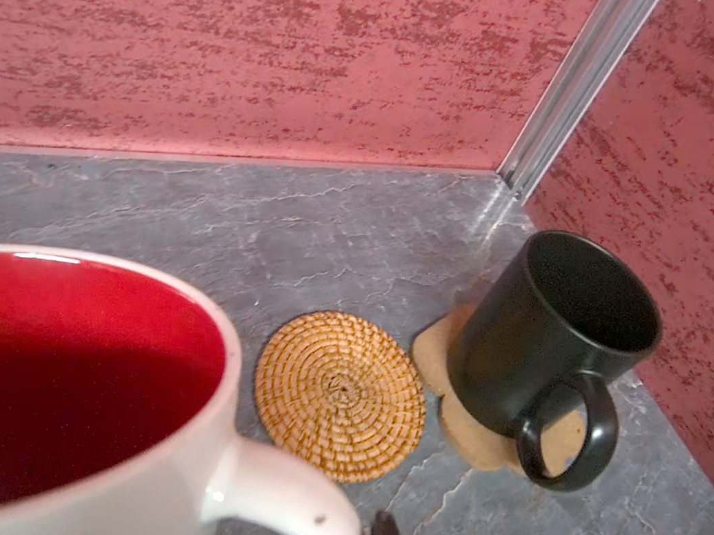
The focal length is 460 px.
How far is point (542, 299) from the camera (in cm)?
23.0
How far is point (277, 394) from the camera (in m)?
0.271
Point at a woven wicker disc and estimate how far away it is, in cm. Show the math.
Location: (339, 392)
Endpoints: (265, 347), (418, 441)
Apparent size = sqrt((418 - 265)**2 + (441 - 347)**2) = 180 px
True size ~ 10.8 cm
Depth = focal length * true size / apparent size = 460 * 10.8 / 180 = 27.6 cm
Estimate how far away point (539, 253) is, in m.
0.275
